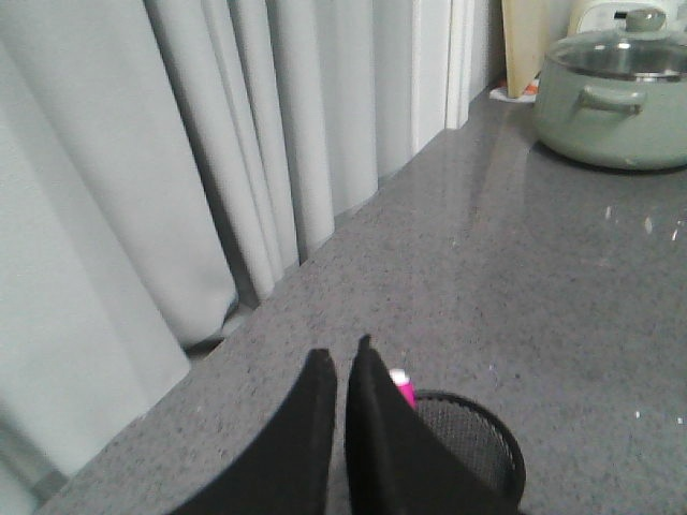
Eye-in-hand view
Point to the pale green lidded pot, then give the depth in inches. If it isn't there, say missing.
[616, 97], 25 inches
Let me know the depth of pixel [269, 20]. Round it. Tell me briefly.
Depth: 19 inches.
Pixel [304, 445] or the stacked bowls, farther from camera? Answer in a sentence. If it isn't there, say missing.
missing
Depth of pixel [121, 467] from the viewer? Round it. Answer in a sentence.
It's roughly 15 inches from the lens.
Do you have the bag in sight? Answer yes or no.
no
